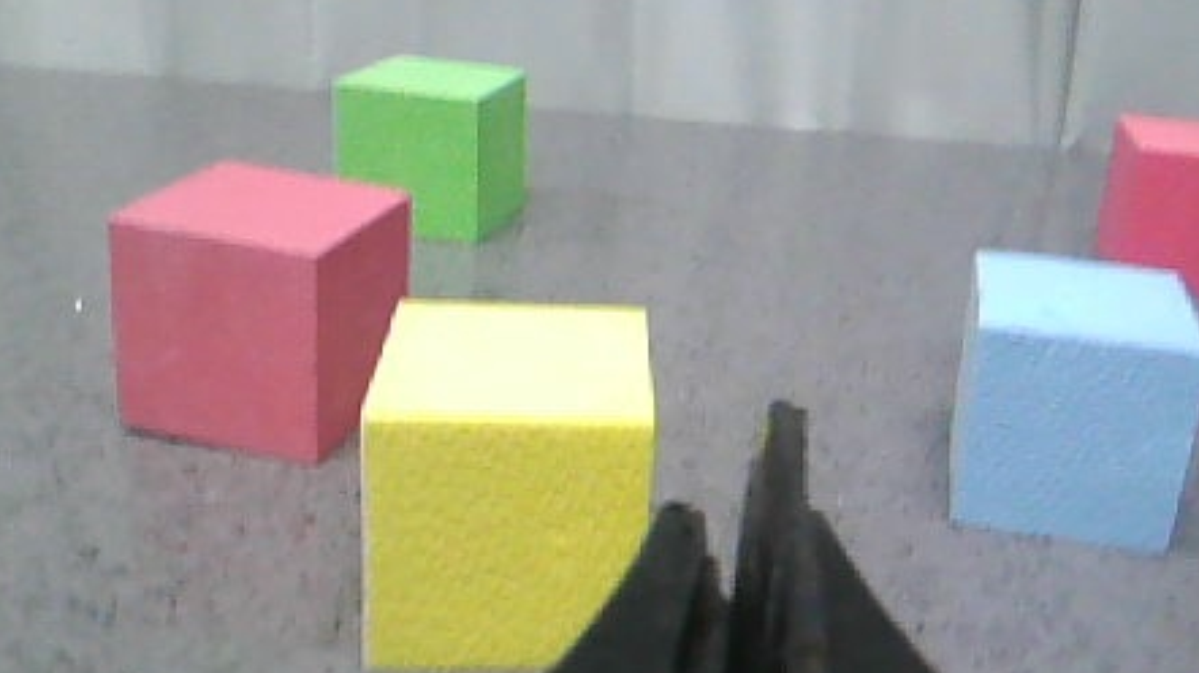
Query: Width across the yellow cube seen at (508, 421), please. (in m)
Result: 0.059 m
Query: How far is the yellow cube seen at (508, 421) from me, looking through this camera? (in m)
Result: 0.272 m
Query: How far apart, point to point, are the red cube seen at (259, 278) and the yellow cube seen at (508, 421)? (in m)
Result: 0.117 m
